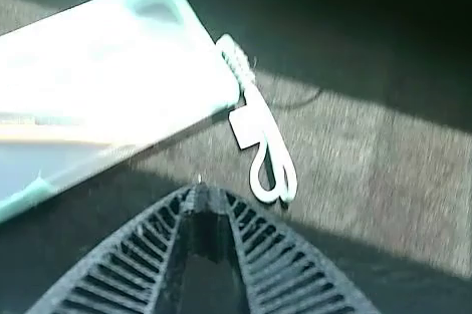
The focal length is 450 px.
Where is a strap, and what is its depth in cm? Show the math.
Pixel: (262, 154)
Edge pixels: (227, 36), (280, 202)
Size in pixels = sqrt((280 - 227)^2 + (202 - 36)^2) = 174 px
Physical size: about 15.2 cm
Distance from the camera = focal length * physical size / size in pixels = 450 * 15.2 / 174 = 39.3 cm
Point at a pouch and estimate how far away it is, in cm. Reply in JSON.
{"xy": [80, 96], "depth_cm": 36.7}
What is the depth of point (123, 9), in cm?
39.6
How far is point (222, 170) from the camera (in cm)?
35.9
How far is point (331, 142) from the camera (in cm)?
37.5
